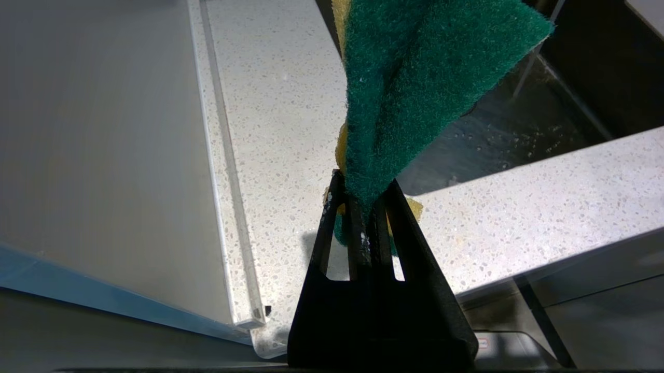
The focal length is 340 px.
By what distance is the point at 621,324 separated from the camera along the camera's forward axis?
746mm

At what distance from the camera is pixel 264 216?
0.350m

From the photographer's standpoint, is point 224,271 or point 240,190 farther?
point 240,190

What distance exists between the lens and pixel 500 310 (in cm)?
100.6

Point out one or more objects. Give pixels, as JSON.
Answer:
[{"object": "green-and-yellow sponge", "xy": [425, 67]}]

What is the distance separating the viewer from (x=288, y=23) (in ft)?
1.573

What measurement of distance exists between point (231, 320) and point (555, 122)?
2.332ft

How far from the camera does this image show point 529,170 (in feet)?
1.181

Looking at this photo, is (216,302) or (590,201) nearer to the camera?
(216,302)

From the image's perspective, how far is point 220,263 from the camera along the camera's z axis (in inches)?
10.52

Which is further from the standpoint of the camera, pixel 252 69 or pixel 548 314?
pixel 548 314

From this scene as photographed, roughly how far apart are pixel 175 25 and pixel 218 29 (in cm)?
12.9

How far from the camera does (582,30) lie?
645mm

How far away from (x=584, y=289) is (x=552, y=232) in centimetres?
67.2

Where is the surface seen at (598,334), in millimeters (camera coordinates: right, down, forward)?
(646, 349, 811)

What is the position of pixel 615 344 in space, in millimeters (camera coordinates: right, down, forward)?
(654, 356, 772)

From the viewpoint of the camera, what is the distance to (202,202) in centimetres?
26.8

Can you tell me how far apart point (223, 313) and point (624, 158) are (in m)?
0.438
